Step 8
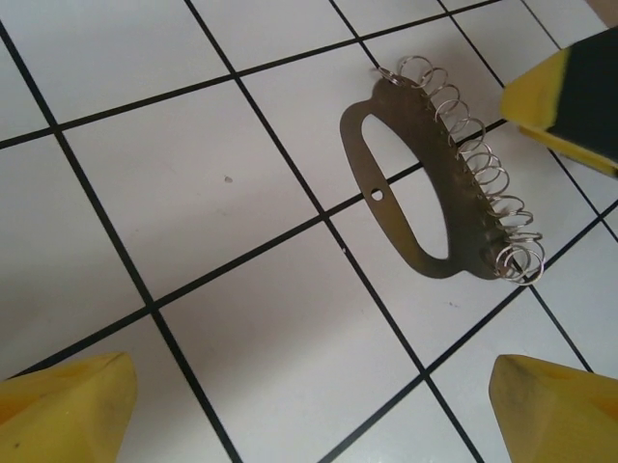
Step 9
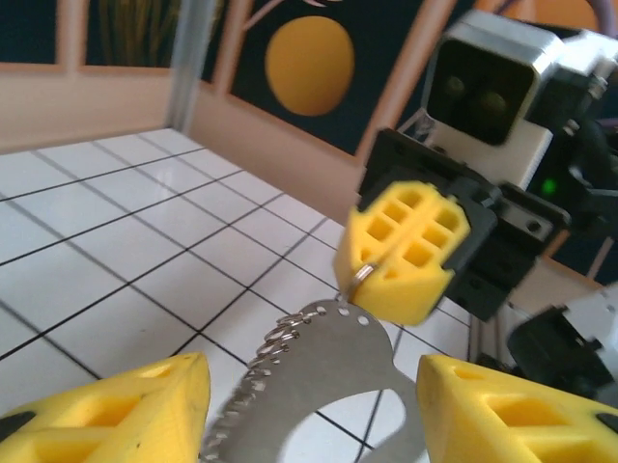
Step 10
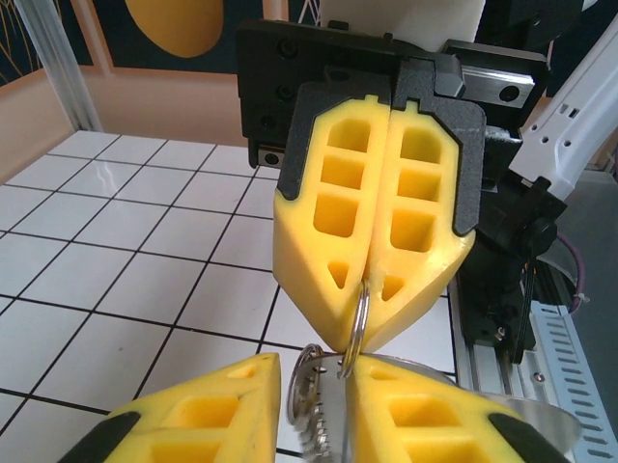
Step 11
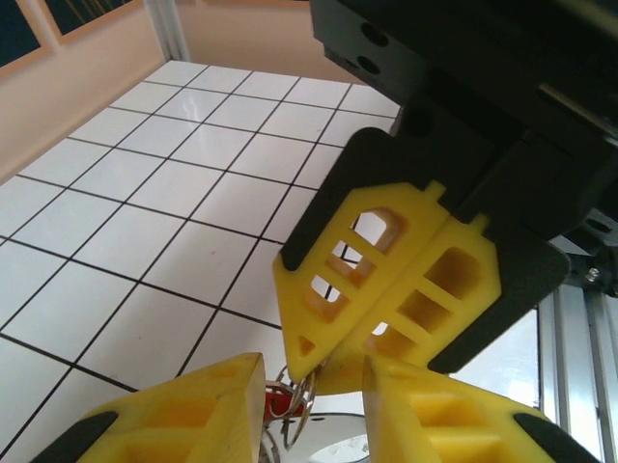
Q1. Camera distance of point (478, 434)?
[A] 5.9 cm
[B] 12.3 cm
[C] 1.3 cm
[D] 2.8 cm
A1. A

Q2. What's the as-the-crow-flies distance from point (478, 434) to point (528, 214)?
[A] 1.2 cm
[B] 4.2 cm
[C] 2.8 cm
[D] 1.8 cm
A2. B

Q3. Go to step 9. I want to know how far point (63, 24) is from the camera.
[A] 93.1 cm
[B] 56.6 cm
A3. B

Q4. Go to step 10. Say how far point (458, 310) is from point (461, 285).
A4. 3.1 cm

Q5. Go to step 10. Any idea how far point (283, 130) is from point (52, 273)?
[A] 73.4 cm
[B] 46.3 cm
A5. B

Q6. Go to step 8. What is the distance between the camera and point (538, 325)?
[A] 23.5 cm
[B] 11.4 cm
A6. A

